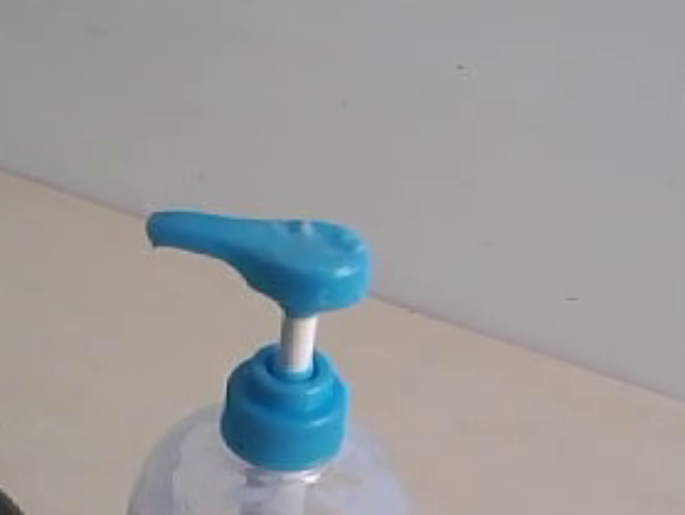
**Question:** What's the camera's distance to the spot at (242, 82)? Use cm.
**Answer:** Estimated at 74.3 cm.

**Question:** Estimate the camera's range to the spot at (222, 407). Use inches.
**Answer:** Depth: 14.1 in.

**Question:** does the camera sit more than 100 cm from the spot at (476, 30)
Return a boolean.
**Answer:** false

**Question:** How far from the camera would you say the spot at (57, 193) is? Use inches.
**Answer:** 33.0 in from the camera.

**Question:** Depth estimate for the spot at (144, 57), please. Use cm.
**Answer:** The camera is 76.3 cm from the spot at (144, 57).

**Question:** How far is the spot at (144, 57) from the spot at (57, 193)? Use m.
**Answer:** It's about 0.133 m.

